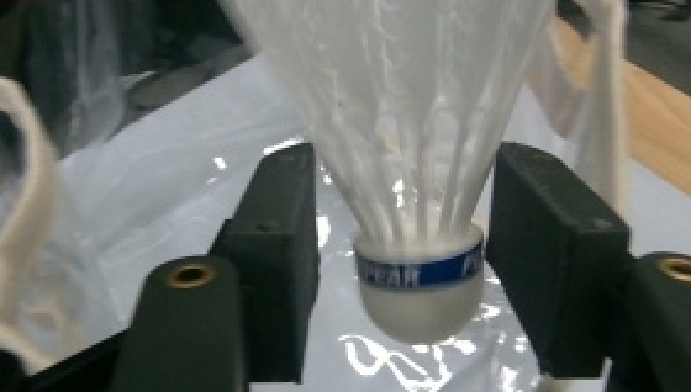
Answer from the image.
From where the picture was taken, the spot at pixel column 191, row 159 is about 40.6 centimetres away.
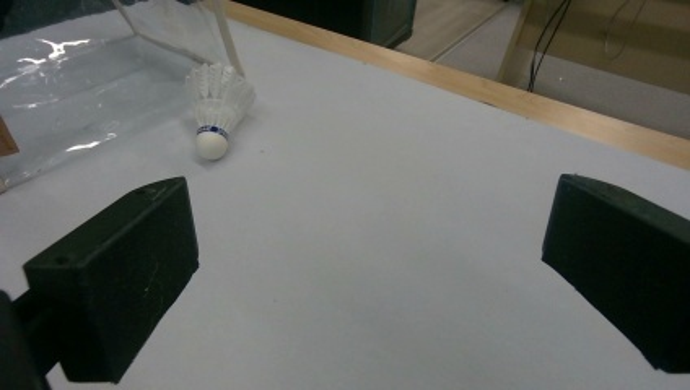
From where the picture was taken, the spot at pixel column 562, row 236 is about 8.4 centimetres away.
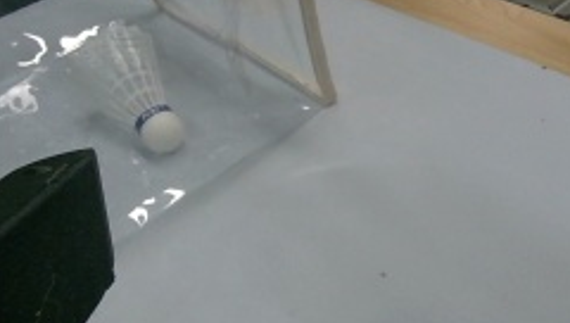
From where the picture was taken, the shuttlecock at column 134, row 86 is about 35.3 centimetres away.
